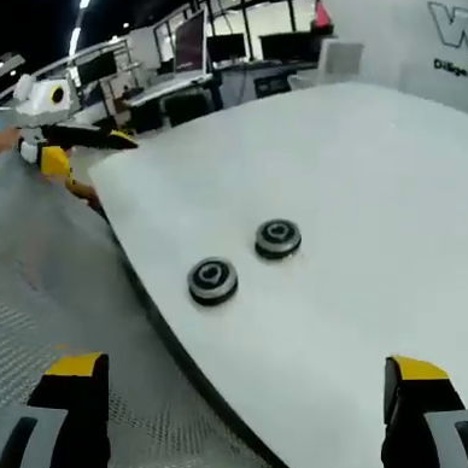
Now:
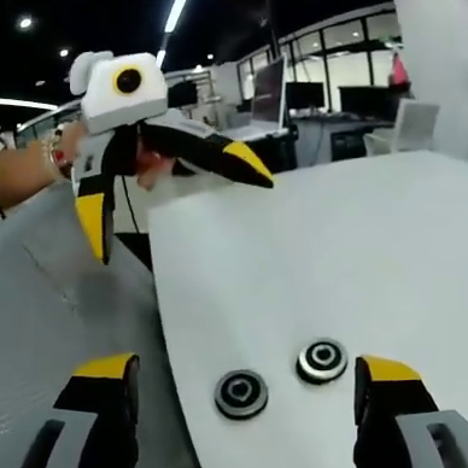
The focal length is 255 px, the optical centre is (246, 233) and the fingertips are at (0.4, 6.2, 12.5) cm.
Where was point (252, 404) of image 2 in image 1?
[224, 284]
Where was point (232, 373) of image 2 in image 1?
[200, 263]
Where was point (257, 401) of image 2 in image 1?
[228, 280]
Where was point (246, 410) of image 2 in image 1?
[220, 291]
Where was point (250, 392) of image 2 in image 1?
[220, 273]
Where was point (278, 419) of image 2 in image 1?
[250, 298]
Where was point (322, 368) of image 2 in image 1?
[278, 241]
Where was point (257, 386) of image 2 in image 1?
[225, 268]
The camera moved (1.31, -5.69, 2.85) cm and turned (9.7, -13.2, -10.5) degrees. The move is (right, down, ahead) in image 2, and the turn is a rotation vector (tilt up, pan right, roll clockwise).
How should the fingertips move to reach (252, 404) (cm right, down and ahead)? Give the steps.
Match in image 1: (224, 284)
Lens distortion: too large to triangulate
Estimated depth ≈ 16.0 cm
Right of the camera ≈ 0.4 cm
Down from the camera ≈ 12.8 cm
From the fingertips = (right, down, depth) - fingertips = (0.4, 12.8, 16.0) - (0.4, 6.2, 12.5) = (0.0, 6.6, 3.5) cm
Between the fingers? no
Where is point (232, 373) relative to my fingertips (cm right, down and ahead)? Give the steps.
Match in image 1: (200, 263)
Lens distortion: too large to triangulate
Estimated depth ≈ 18.9 cm
Right of the camera ≈ -1.2 cm
Down from the camera ≈ 11.6 cm
From the fingertips = (right, down, depth) - fingertips = (-1.2, 11.6, 18.9) - (0.4, 6.2, 12.5) = (-1.6, 5.4, 6.4) cm
Between the fingers? no
